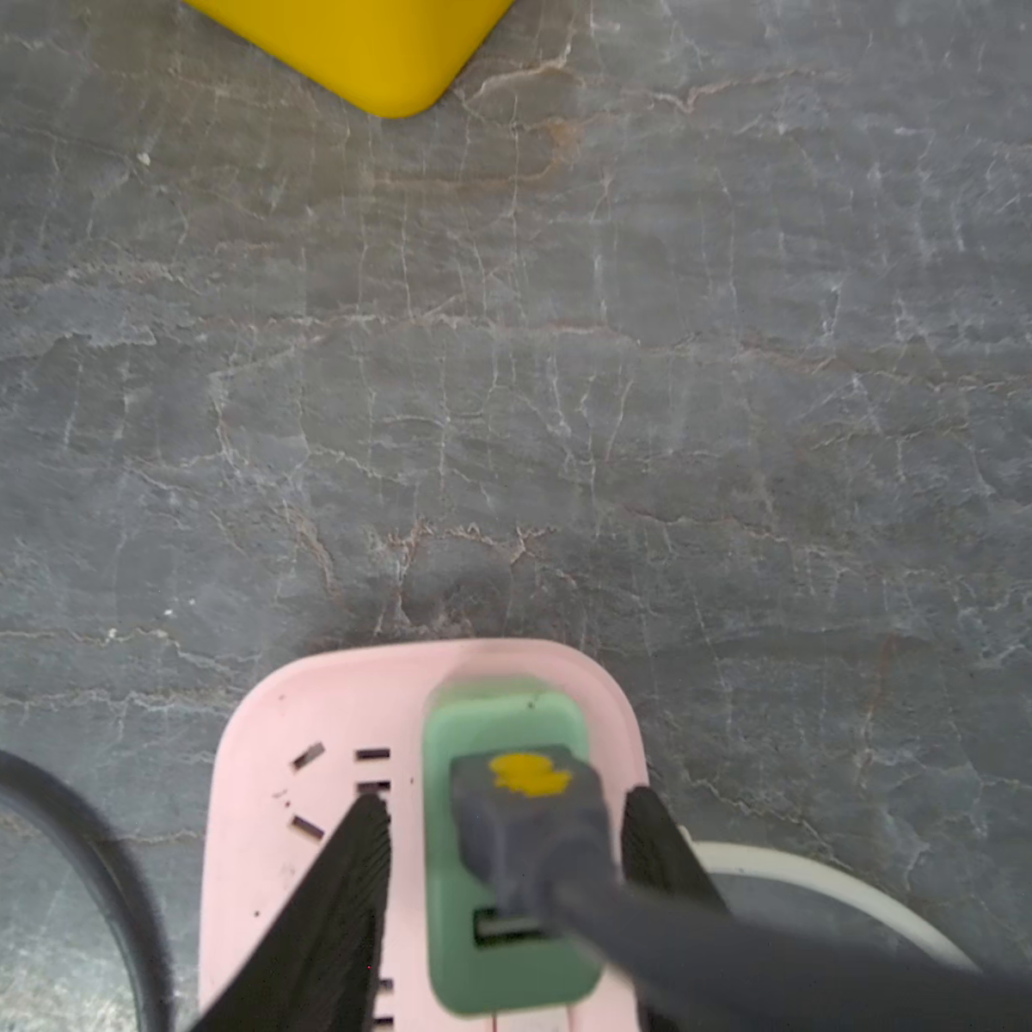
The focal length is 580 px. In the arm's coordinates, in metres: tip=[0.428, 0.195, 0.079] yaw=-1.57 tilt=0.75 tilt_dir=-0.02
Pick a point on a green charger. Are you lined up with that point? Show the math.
Green charger: pixel (479, 958)
Going straight down, the gripper lands at: (493, 776)
Gap right in the image: about -0.003 m
Gap up in the image: about -0.016 m
Image right, in the arm's axes = (cos(yaw), sin(yaw)) = (cos(-1.57), sin(-1.57)) = (0.001, -1.000)
Image up, in the arm's axes = (-sin(yaw), cos(yaw)) = (1.000, 0.001)
Move = gap right * image right + gap up * image up = -0.003 * (0.001, -1.000) + (-0.016) * (1.000, 0.001) = (-0.016, 0.003) m
Goal = tip + move = (0.428, 0.195) + (-0.016, 0.003) = (0.412, 0.198) m
Length of the move = sqrt((-0.016)^2 + 0.003^2) = 0.016 m
Lined up (within 0.02 m)? 0.016 < 0.02, so yes
